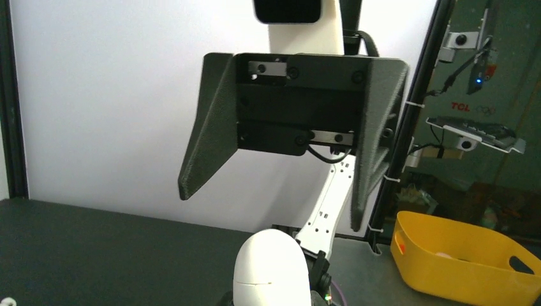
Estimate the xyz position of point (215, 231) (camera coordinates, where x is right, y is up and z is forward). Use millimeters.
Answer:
(-153, -206, 747)

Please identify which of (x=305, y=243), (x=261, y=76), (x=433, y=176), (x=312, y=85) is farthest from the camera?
(x=433, y=176)

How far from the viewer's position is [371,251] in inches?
30.60

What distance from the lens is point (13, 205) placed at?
70.1 cm

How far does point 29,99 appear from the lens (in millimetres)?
709

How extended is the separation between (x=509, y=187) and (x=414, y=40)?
9.875 ft

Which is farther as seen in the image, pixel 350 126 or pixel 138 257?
pixel 138 257

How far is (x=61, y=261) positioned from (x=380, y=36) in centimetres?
85.5

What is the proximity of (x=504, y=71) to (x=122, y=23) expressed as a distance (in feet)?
9.705

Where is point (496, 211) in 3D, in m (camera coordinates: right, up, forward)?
(2.335, -0.588, 2.872)

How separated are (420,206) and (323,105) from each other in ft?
10.373

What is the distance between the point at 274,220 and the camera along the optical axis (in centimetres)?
81.7

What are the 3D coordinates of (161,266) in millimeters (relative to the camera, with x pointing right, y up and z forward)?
(-239, -238, 591)

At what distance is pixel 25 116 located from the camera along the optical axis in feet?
2.369

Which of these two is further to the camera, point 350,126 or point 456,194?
point 456,194

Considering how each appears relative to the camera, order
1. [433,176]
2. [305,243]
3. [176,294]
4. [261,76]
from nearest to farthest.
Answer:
[261,76], [305,243], [176,294], [433,176]

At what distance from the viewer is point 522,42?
231.0 cm

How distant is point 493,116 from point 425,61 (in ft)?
8.091

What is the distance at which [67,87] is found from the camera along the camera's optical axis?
702mm

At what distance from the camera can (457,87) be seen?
2.424 meters

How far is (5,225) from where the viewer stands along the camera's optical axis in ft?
2.053

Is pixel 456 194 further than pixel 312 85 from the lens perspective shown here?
Yes

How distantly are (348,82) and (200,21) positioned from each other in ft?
1.989
